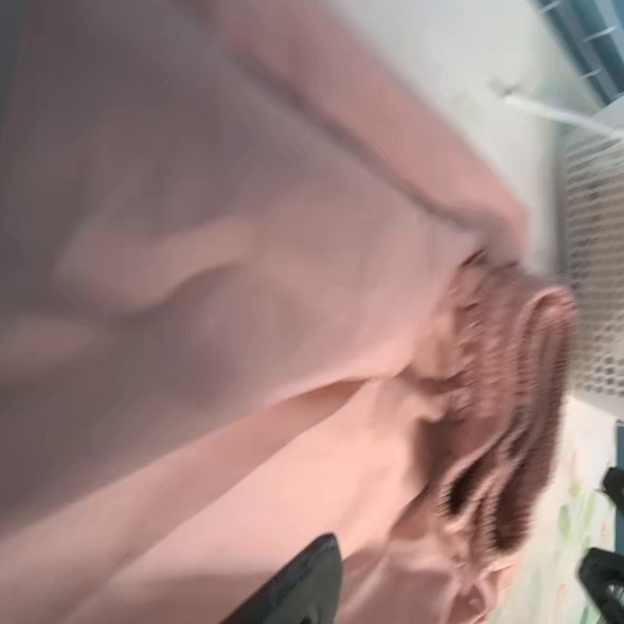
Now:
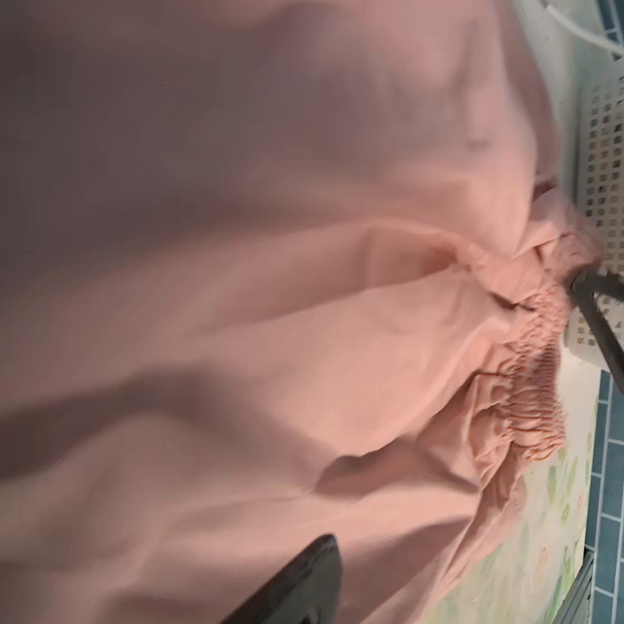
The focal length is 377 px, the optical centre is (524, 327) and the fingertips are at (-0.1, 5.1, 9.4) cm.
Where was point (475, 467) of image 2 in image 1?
[446, 554]
